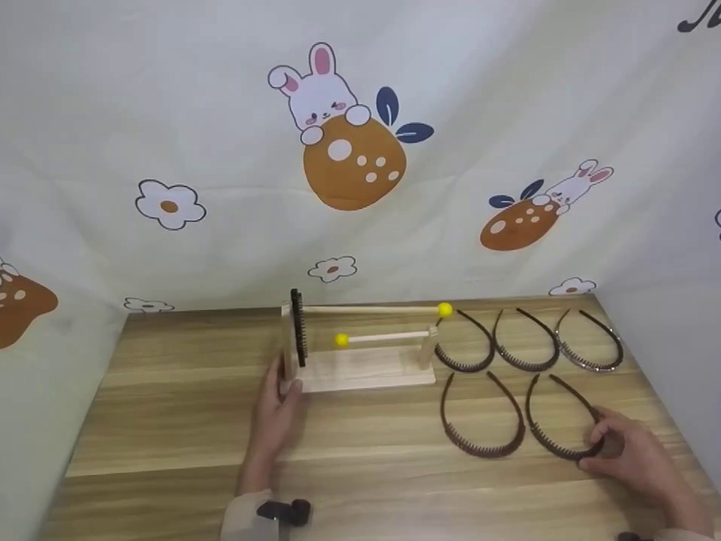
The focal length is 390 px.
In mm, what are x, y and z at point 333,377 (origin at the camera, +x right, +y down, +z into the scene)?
(-49, 192, 704)

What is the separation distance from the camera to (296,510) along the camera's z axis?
556 millimetres

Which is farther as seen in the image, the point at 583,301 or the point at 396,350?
the point at 583,301

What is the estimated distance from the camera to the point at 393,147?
46.4cm

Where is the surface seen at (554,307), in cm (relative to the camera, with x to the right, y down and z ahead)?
(41.6, 7.8, 84.8)

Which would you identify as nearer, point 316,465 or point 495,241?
point 316,465

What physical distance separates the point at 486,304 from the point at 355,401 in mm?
355

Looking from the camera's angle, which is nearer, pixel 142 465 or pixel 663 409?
pixel 142 465

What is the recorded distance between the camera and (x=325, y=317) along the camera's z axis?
0.820m

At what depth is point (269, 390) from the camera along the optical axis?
631 mm

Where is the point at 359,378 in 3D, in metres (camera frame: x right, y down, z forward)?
(-0.003, 0.193, 0.707)

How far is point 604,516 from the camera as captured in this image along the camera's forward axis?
586mm

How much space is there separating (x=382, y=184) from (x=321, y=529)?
48.6cm

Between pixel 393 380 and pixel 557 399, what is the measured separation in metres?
0.293

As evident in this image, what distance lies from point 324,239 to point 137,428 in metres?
0.439

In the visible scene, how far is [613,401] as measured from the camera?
0.690m

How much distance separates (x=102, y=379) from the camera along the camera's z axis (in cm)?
69.4

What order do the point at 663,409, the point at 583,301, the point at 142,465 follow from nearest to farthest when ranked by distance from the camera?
the point at 142,465
the point at 663,409
the point at 583,301

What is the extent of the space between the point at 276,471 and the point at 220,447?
3.95 inches

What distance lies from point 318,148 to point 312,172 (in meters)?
0.034

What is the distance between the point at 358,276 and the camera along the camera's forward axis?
2.407 ft

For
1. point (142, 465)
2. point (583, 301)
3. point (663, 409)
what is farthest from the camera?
point (583, 301)

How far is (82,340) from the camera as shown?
2.154 feet
